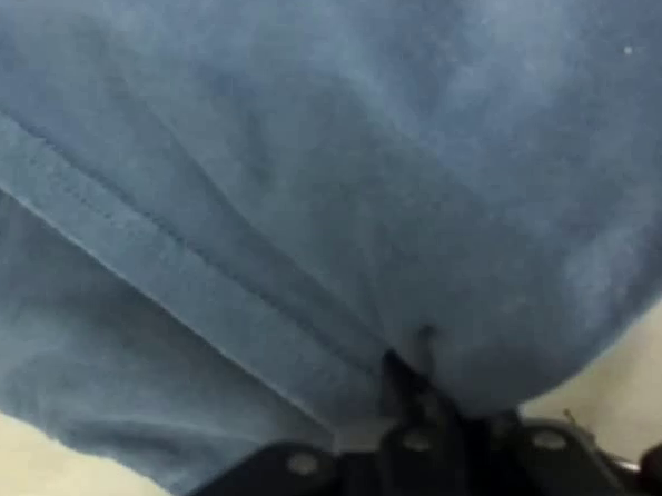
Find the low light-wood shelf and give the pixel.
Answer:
I can't spot any low light-wood shelf.
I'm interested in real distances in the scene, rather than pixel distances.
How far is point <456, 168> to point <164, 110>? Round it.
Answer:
Around 6cm, point to point.
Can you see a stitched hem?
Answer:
Yes.
